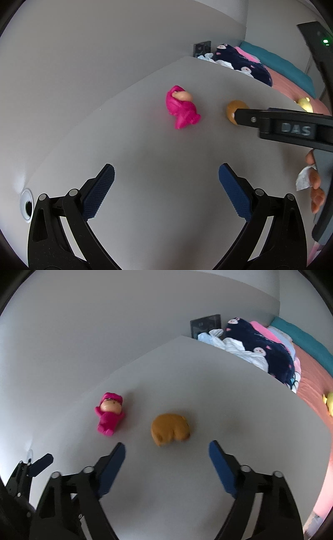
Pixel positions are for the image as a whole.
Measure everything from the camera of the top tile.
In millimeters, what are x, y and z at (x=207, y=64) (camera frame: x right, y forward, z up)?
(125, 344, 211)

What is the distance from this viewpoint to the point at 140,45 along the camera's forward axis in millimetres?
229

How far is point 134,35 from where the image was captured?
7.87 inches

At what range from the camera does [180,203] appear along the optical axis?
0.122 metres

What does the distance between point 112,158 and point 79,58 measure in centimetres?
16.7

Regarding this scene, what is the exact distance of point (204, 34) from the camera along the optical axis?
406 millimetres

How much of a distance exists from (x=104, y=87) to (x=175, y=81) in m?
0.153

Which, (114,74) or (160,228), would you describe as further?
(114,74)

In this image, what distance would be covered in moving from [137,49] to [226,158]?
266mm

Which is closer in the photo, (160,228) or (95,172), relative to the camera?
(160,228)

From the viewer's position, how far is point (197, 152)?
0.525 ft

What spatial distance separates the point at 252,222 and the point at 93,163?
0.179m

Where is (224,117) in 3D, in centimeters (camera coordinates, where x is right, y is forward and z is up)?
(9.6, 19.9, 2.7)

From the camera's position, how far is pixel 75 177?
0.137 metres

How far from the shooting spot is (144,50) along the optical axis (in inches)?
9.59

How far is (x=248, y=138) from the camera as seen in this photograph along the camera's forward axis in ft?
0.558

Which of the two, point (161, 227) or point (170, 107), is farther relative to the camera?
point (170, 107)
